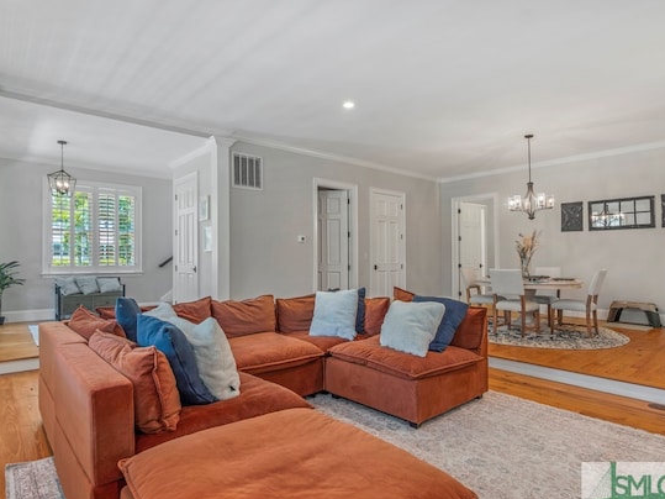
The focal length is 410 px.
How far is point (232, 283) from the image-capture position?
17.0 feet

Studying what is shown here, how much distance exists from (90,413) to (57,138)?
5139 millimetres

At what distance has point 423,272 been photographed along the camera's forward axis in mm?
7879

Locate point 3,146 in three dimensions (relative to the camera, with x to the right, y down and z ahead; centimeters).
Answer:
(-469, -147, 559)

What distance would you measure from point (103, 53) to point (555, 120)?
4688 mm

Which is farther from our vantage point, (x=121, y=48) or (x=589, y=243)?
(x=589, y=243)

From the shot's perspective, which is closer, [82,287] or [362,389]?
[362,389]

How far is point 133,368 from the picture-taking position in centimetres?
165

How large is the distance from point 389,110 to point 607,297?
4687 millimetres

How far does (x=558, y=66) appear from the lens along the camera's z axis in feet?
11.4

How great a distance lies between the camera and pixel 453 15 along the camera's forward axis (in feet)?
8.91

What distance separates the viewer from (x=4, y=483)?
1959mm

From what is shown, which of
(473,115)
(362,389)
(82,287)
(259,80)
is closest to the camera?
(362,389)

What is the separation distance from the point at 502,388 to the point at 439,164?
4356mm

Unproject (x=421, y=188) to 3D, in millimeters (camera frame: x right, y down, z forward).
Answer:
(1687, -1166, 7887)

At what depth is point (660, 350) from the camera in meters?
4.52

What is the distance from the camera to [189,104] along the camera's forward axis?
419cm

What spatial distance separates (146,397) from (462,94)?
3758mm

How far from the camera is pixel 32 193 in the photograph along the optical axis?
250 inches

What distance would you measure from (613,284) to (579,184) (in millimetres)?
1620

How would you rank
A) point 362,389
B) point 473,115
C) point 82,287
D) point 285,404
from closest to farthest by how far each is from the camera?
point 285,404
point 362,389
point 473,115
point 82,287

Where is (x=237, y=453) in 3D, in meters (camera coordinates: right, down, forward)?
(-0.33, 0.71, 1.40)

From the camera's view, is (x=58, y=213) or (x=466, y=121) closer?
(x=466, y=121)
